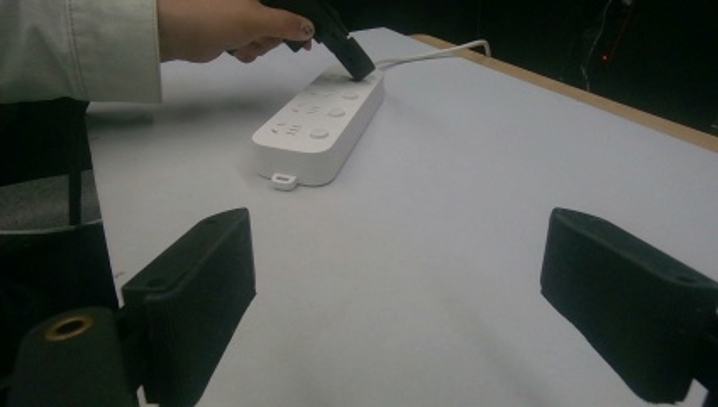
**Question:** Give me the range from the camera to the power strip located at (322, 128).
**Answer:** approx. 0.305 m

**Question:** Give me the range from the camera to point (386, 348).
**Answer:** approx. 0.183 m

**Question:** Give me the range from the camera to point (461, 353).
**Answer:** approx. 0.182 m

